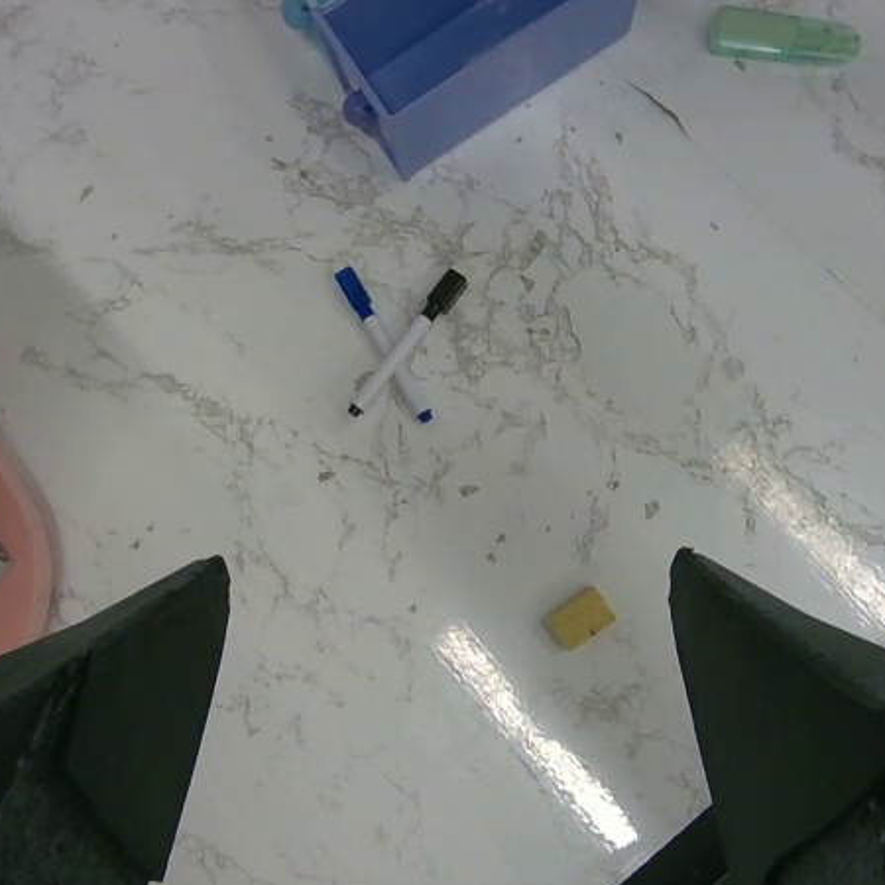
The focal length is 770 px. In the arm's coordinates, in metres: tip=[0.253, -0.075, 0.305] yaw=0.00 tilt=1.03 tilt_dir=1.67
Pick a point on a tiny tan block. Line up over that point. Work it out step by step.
Tiny tan block: at (585, 618)
Spot straight below the gripper: (533, 579)
Error right in the picture ~ 0.029 m
Error up in the picture ~ -0.022 m
Picture right, in the arm's axes = (cos(yaw), sin(yaw)) = (cos(0.00), sin(0.00)) = (1.000, 0.000)
Picture up, in the arm's axes = (-sin(yaw), cos(yaw)) = (0.000, 1.000)
Move = error right * picture right + error up * picture up = 0.029 * (1.000, 0.000) + (-0.022) * (0.000, 1.000) = (0.029, -0.022) m
New position = tip + move = (0.253, -0.075) + (0.029, -0.022) = (0.282, -0.097) m
Distance to move = sqrt(0.029**2 + (-0.022)**2) = 0.036 m
Already lined up (within 0.02 m)? 0.036 >= 0.02, so no
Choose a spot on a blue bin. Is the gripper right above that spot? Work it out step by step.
Blue bin: at (423, 40)
Spot straight below the gripper: (533, 579)
Error right in the picture ~ -0.061 m
Error up in the picture ~ 0.334 m
Picture right, in the arm's axes = (cos(yaw), sin(yaw)) = (cos(0.00), sin(0.00)) = (1.000, 0.000)
Picture up, in the arm's axes = (-sin(yaw), cos(yaw)) = (0.000, 1.000)
Move = error right * picture right + error up * picture up = -0.061 * (1.000, 0.000) + 0.334 * (0.000, 1.000) = (-0.061, 0.334) m
New position = tip + move = (0.253, -0.075) + (-0.061, 0.334) = (0.192, 0.259) m
Distance to move = sqrt((-0.061)**2 + 0.334**2) = 0.340 m
Lined up (within 0.02 m)? 0.340 >= 0.02, so no
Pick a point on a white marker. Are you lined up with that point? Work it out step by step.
White marker: at (449, 290)
Spot straight below the gripper: (533, 579)
Error right in the picture ~ -0.044 m
Error up in the picture ~ 0.167 m
Picture right, in the arm's axes = (cos(yaw), sin(yaw)) = (cos(0.00), sin(0.00)) = (1.000, 0.000)
Picture up, in the arm's axes = (-sin(yaw), cos(yaw)) = (0.000, 1.000)
Move = error right * picture right + error up * picture up = -0.044 * (1.000, 0.000) + 0.167 * (0.000, 1.000) = (-0.044, 0.167) m
New position = tip + move = (0.253, -0.075) + (-0.044, 0.167) = (0.209, 0.092) m
Distance to move = sqrt((-0.044)**2 + 0.167**2) = 0.173 m
Lined up (within 0.02 m)? 0.173 >= 0.02, so no
